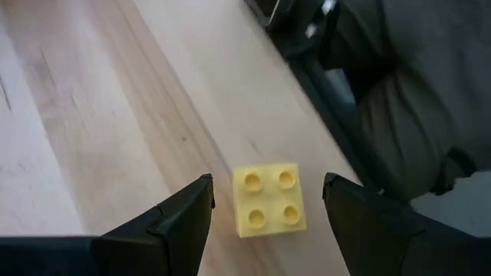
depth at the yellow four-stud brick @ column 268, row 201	4.7 inches
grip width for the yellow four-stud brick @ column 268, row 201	1.3 inches
